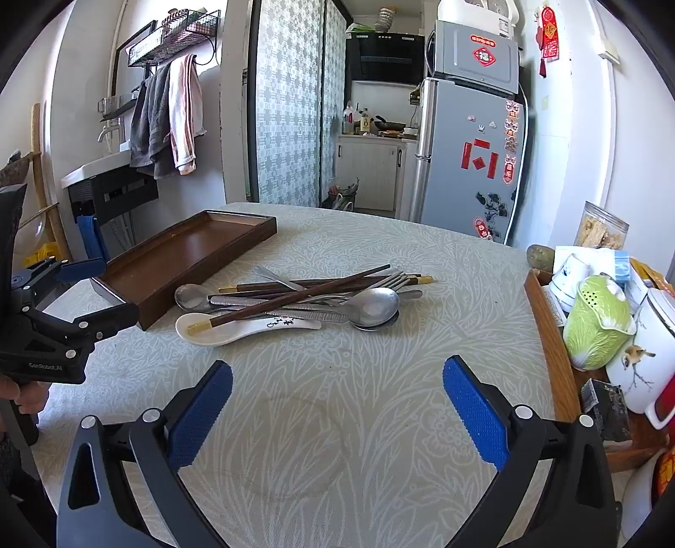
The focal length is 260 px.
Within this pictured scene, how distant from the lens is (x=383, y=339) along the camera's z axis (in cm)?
22.6

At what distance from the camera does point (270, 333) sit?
0.747 ft

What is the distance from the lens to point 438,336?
228 millimetres

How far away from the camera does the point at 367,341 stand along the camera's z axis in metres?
0.223

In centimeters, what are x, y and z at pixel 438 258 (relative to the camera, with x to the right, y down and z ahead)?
(15.2, -3.9, 36.5)

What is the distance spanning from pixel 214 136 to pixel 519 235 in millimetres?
1146

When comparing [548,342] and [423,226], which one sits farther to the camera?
[423,226]

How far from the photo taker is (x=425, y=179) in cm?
83.2

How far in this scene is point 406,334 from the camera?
0.230 meters

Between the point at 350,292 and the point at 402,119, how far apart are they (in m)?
2.500

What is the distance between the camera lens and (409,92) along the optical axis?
6.307ft

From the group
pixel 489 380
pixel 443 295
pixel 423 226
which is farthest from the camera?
pixel 423 226

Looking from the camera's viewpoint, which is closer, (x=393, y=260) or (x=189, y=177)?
(x=393, y=260)

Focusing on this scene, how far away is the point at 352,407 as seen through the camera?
0.167 meters

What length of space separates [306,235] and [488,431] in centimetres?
38.9

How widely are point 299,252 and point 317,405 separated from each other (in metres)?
0.242

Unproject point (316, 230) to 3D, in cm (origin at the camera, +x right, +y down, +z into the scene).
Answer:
(-3.5, -9.3, 43.9)
